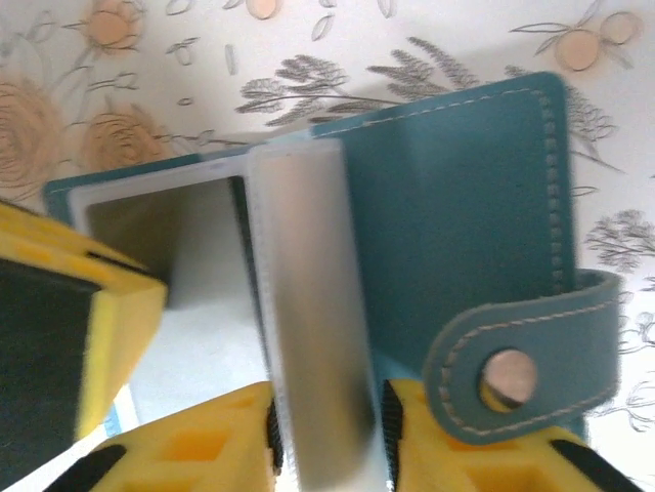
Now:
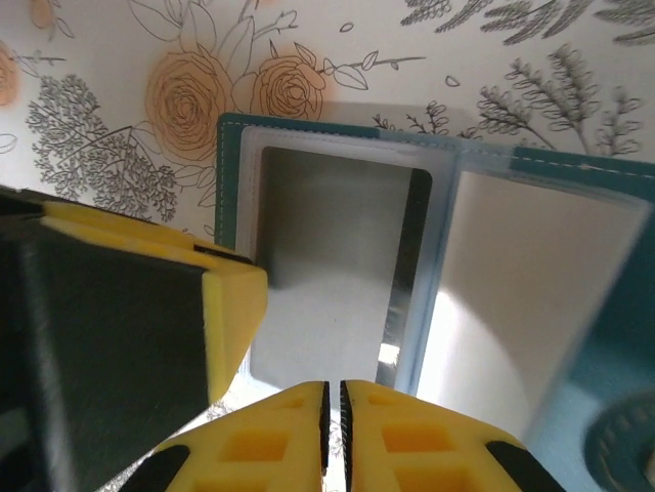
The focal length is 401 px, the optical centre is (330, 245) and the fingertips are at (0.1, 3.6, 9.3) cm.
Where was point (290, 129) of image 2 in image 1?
[115, 179]
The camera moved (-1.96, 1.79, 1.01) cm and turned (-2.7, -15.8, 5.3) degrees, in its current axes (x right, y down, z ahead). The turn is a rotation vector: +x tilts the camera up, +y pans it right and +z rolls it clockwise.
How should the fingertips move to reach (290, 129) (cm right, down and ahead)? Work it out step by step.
Match in image 1: (115, 179)
Lens distortion: small
Corrected for the turn = (115, 179) rotated by (2.7, 15.8, -5.3) degrees = (235, 180)
Disparity in x = 235 - 290 = -55 px
Pixels from centre = 235 - 330 = -95 px
Depth = (focal length × move right - pixels from centre × move ahead) / disparity = (401 × (-1.96) - (-95) × 1.01) / (-55) = (-785.96 - (-95.95)) / (-55) = -690.01 / (-55) = 12.5 cm
Right of the camera = (x - centre x) × depth / focal length = (290 - 330) × 12.5 / 401 = -1.2 cm
Down from the camera = (y - centre y) × depth / focal length = (129 - 245) × 12.5 / 401 = -3.6 cm
From the fingertips = (right, down, depth) - fingertips = (-1.2, -3.6, 12.5) - (0.1, 3.6, 9.3) = (-1.3, -7.2, 3.2) cm
Between the fingers? no
